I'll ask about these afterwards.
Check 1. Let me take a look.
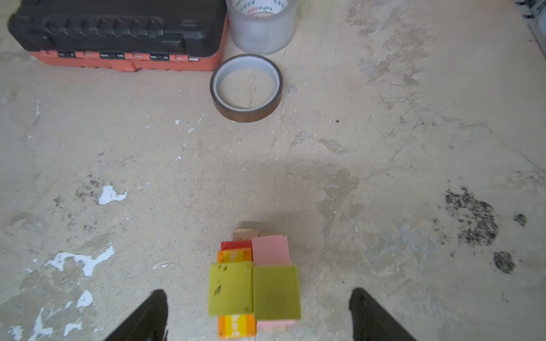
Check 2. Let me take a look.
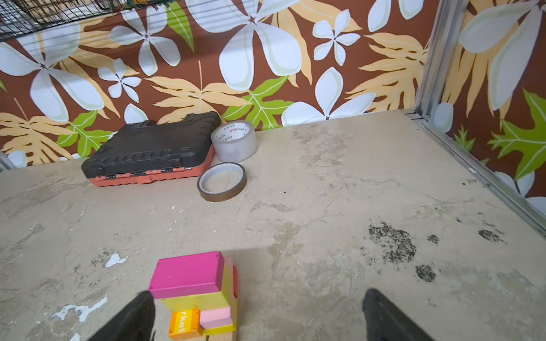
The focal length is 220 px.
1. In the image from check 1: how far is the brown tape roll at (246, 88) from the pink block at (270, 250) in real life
Approx. 0.202 m
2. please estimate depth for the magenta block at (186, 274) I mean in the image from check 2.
Approx. 0.184 m
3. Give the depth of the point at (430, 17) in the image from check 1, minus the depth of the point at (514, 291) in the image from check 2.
0.122 m
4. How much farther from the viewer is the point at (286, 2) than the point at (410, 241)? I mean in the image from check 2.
Approx. 0.169 m
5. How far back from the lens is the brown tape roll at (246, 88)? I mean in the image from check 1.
Approx. 0.295 m
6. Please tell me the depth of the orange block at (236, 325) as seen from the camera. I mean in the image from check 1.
Approx. 0.159 m
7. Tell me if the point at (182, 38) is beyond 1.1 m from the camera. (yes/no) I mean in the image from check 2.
No
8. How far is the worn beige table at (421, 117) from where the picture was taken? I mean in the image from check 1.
Approx. 0.286 m
